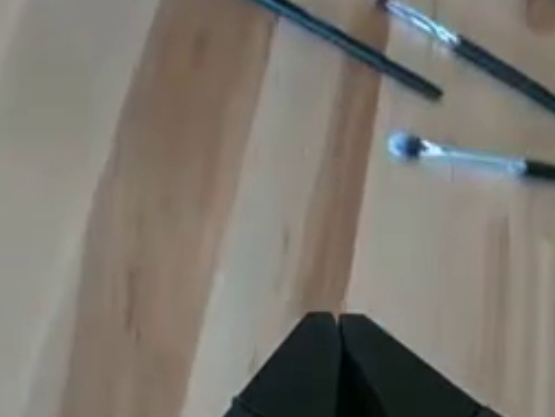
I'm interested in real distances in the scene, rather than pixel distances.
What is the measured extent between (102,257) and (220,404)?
0.058 m

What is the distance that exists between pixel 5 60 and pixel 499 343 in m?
0.193

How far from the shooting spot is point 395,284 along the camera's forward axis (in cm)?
24.1

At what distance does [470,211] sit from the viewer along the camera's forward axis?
25.9 cm

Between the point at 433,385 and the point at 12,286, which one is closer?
the point at 433,385

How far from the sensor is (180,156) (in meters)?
0.241

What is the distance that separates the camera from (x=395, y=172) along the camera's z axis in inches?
10.16

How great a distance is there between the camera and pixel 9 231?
219 mm

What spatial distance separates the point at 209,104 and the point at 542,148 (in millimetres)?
131

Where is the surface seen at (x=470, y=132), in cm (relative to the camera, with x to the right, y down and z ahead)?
(7.4, -2.9, 27.2)

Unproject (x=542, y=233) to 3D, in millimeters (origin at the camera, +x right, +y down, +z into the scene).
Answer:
(99, 9, 263)

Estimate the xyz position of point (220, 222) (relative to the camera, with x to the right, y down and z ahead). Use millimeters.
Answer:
(-19, 5, 235)

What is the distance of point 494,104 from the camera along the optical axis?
0.280 metres

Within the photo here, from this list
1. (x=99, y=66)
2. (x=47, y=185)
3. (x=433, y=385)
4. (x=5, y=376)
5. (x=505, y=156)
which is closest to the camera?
(x=433, y=385)

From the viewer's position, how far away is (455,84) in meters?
0.279

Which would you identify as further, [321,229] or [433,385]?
[321,229]

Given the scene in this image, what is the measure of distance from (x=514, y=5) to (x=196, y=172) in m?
0.160

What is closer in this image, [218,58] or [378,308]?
[378,308]

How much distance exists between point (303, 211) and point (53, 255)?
0.083m

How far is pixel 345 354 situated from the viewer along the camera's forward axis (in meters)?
0.090

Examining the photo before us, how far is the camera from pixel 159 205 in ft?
0.764

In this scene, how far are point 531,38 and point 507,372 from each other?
0.143 meters

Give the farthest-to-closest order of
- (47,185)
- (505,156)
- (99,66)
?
(505,156), (99,66), (47,185)
